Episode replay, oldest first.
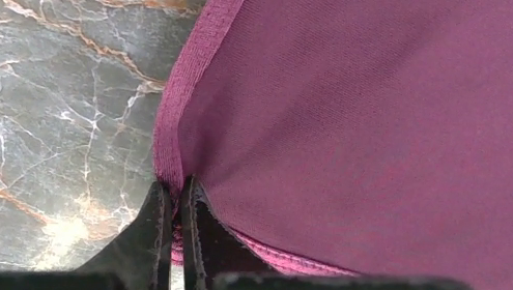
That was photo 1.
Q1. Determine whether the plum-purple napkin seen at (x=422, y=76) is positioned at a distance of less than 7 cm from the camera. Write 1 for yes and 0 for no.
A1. 0

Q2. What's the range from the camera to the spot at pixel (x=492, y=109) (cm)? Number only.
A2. 15.3

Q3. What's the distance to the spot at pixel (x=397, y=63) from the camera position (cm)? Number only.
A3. 13.9

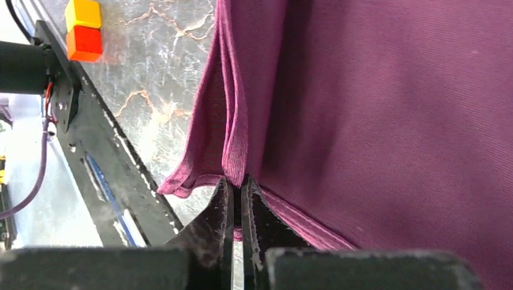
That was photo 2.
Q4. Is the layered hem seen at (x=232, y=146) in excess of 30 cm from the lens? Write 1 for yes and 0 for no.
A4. 0

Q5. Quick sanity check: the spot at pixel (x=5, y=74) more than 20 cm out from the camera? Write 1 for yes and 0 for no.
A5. 1

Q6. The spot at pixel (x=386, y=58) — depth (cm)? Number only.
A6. 13.0

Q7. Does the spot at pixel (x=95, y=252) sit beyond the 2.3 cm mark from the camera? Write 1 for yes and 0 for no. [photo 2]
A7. 1

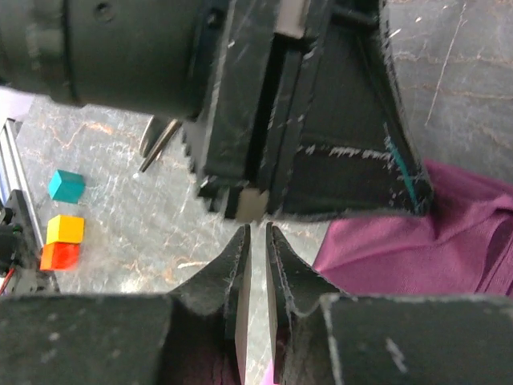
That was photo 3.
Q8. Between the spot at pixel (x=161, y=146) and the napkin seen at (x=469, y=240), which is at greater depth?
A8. spot at pixel (x=161, y=146)

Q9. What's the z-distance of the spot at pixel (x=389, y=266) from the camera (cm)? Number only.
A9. 16.1

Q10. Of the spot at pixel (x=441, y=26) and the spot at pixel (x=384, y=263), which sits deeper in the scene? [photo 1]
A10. spot at pixel (x=384, y=263)

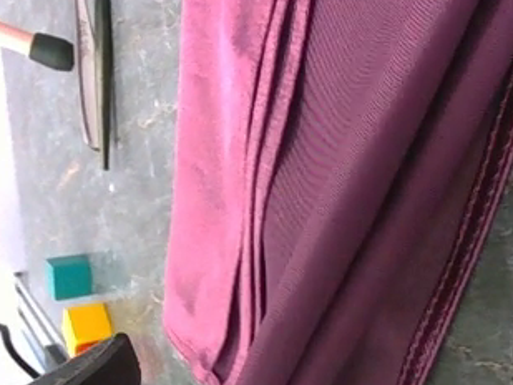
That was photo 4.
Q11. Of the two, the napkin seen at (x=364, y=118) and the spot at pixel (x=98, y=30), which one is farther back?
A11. spot at pixel (x=98, y=30)

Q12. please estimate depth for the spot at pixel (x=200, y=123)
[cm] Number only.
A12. 27.2

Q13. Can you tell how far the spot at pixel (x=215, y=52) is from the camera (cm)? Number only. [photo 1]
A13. 12.6

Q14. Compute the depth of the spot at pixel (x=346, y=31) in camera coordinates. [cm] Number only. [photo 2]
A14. 14.2

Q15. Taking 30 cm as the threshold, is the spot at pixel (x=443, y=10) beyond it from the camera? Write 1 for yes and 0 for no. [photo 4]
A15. 0

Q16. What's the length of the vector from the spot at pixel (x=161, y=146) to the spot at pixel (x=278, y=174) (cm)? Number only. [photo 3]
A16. 21.9

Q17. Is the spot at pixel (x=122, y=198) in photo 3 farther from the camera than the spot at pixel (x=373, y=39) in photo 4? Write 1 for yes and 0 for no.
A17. 1

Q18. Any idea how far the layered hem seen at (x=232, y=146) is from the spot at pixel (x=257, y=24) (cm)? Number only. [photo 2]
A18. 5.3

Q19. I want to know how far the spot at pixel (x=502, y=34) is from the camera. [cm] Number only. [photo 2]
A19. 10.5

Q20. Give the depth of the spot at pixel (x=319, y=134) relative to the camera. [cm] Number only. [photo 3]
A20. 11.0

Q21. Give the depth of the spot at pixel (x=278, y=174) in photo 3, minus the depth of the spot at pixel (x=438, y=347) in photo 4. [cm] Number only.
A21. -7.3

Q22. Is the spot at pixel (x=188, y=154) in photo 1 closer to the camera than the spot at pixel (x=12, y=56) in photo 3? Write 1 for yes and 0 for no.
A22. 0

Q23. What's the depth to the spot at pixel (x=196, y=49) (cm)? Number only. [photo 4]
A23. 26.4

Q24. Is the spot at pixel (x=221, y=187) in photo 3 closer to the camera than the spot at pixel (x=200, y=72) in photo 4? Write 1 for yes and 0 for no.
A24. 1

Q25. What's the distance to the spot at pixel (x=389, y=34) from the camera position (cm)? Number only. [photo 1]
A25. 13.4

